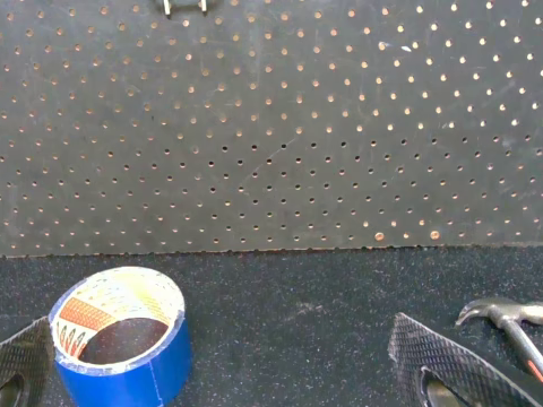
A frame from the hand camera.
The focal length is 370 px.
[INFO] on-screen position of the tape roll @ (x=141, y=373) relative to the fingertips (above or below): Below.
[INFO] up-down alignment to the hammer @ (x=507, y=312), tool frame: Down: 4.7 inches.
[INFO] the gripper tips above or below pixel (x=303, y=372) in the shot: Above.
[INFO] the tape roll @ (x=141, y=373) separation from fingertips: 5.6 inches.
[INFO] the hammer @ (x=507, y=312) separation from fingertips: 10.6 inches.
